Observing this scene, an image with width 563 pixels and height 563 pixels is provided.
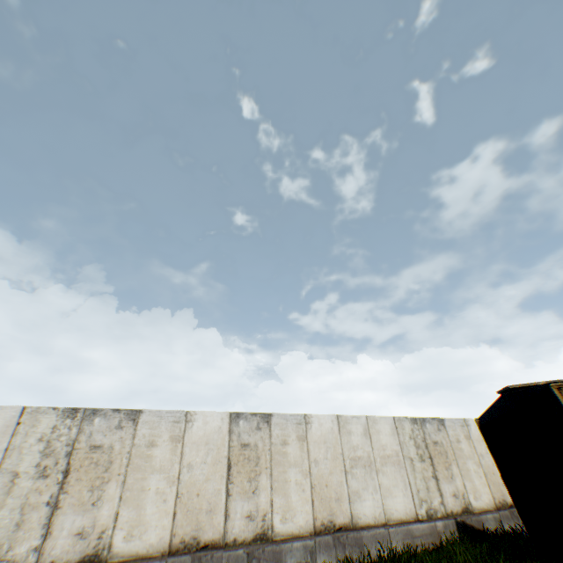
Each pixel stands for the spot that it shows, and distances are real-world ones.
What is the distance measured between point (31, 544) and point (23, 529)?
0.33m

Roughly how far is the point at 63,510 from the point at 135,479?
1359 millimetres

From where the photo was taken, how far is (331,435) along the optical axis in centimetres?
909

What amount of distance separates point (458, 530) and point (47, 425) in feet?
40.4

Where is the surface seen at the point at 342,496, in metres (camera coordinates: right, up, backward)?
(1.79, -6.31, -8.26)

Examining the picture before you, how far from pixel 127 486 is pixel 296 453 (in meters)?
4.42

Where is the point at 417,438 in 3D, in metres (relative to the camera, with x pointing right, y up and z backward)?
(4.96, -5.73, -10.27)

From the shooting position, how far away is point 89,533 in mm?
5965

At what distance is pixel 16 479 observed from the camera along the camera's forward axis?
5.96 meters

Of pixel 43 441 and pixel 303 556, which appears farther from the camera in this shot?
pixel 303 556

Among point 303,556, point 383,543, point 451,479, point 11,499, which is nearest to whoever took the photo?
point 11,499

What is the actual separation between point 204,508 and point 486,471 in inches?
412

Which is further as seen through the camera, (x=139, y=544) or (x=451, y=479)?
(x=451, y=479)

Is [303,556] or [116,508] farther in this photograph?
[303,556]

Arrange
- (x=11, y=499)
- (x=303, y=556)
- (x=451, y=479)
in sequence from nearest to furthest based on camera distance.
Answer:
(x=11, y=499)
(x=303, y=556)
(x=451, y=479)

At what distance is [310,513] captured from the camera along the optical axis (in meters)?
7.73

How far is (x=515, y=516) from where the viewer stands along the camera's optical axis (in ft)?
33.1

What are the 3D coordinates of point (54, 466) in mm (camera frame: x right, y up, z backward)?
(-5064, -4140, -6293)

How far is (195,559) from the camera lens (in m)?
6.36

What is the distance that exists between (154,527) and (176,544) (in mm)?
636

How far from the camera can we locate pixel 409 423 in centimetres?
1048

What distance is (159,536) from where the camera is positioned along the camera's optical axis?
6.35m

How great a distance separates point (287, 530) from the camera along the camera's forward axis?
731cm
